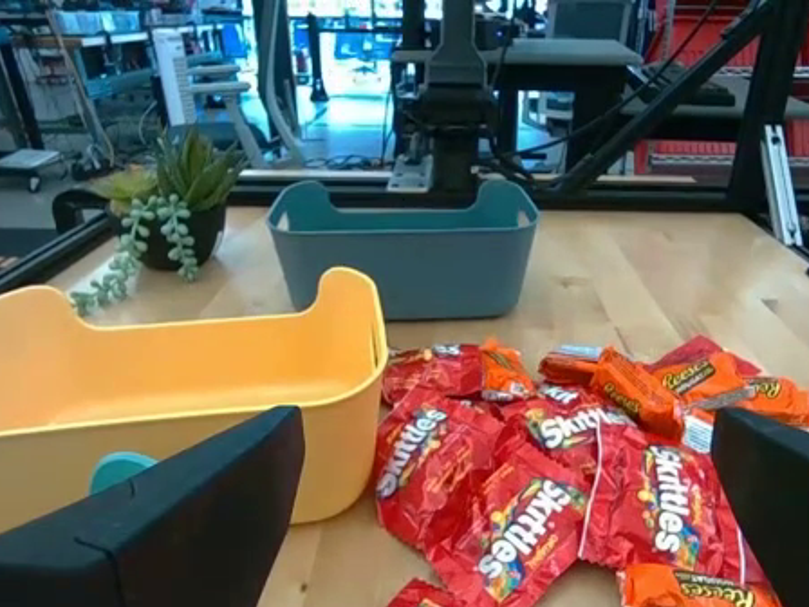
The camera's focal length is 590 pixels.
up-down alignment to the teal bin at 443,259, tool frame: 4.0 cm down.
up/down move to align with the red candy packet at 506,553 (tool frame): 12.1 cm down.
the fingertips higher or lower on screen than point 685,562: Higher.
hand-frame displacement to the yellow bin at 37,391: 24.9 cm left, then 8.5 cm down, then 19.4 cm forward.
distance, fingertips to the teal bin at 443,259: 32.5 cm.
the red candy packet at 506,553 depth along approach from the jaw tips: 10.9 cm.
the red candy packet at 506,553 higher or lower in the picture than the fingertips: Lower.
